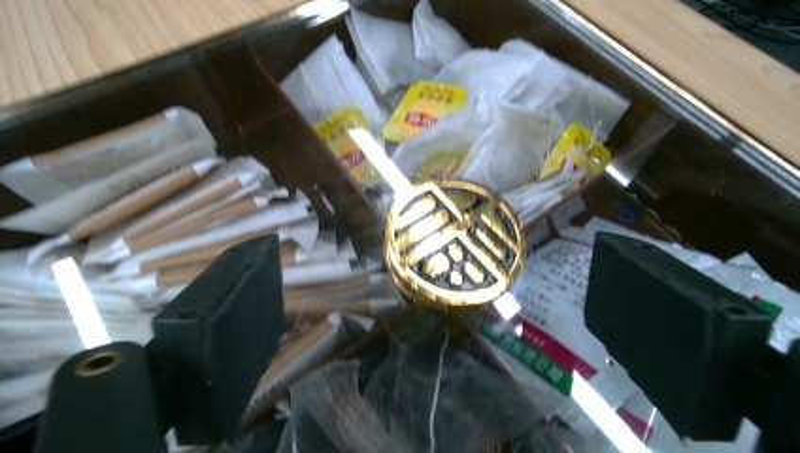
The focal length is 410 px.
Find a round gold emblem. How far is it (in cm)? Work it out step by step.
Pixel: (453, 244)
Endpoints: (383, 243), (523, 243)
Span in the image = 523 - 383 = 140 px
Actual span ≈ 3.2 cm
Distance from the camera = focal length * actual span / span in the image = 410 * 3.2 / 140 = 9.4 cm
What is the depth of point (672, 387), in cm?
6.8
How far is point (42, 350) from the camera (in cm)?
10.7
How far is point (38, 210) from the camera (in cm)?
13.6
